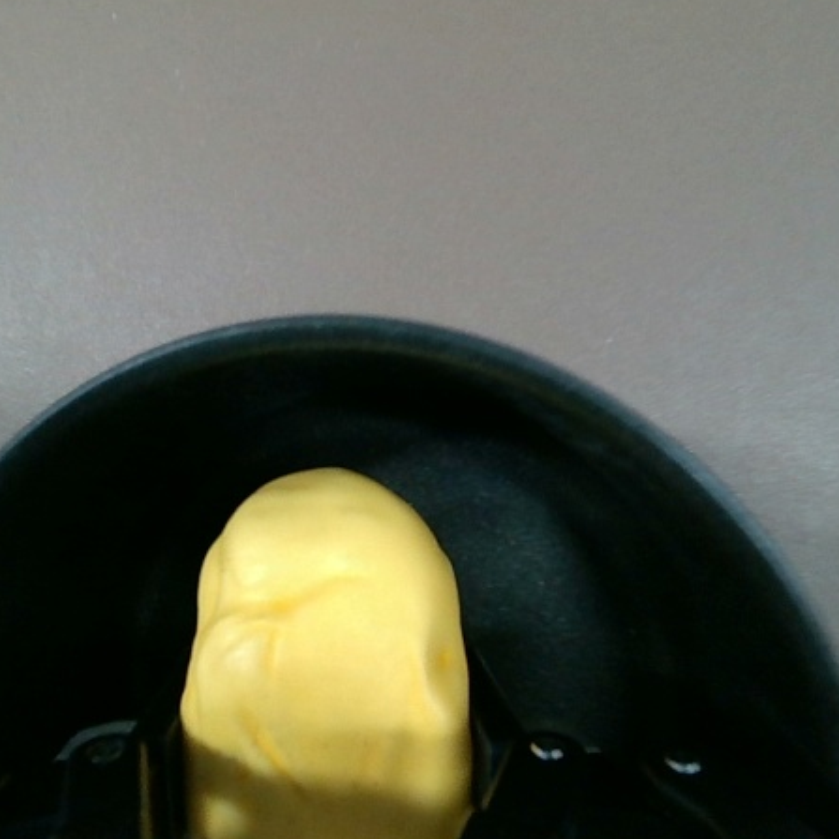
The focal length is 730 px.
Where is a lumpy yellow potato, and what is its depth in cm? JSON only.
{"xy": [325, 701], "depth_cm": 12.0}
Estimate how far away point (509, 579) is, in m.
0.190
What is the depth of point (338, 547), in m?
0.129
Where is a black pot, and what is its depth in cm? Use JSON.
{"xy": [637, 625], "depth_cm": 17.6}
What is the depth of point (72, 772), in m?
0.109
